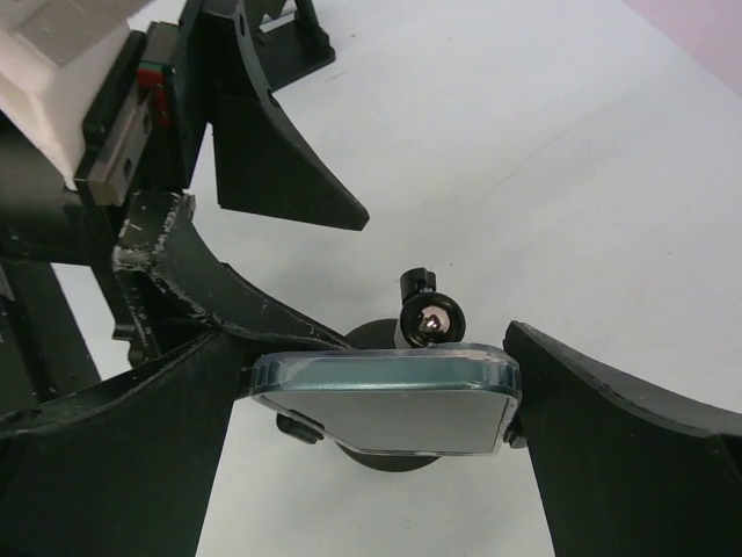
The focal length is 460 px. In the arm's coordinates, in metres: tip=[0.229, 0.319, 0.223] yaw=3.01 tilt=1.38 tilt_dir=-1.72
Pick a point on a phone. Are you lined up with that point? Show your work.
Phone: pixel (383, 400)
Where the gripper would land if lowered straight down: (357, 437)
Offset right in the image ~ 0.002 m
Offset up in the image ~ -0.025 m (measured in the arm's xy plane; from this camera angle, the point appears above the landing spot)
Image right, in the arm's axes = (cos(yaw), sin(yaw)) = (cos(3.01), sin(3.01)) = (-0.991, 0.131)
Image up, in the arm's axes = (-sin(yaw), cos(yaw)) = (-0.131, -0.991)
Move = offset right * image right + offset up * image up = 0.002 * (-0.991, 0.131) + (-0.025) * (-0.131, -0.991) = (0.001, 0.025) m
Goal = tip + move = (0.229, 0.319) + (0.001, 0.025) = (0.230, 0.344) m
Length of the move = sqrt(0.001**2 + 0.025**2) = 0.025 m
Lined up (within 0.02 m)? 0.025 >= 0.02, so no
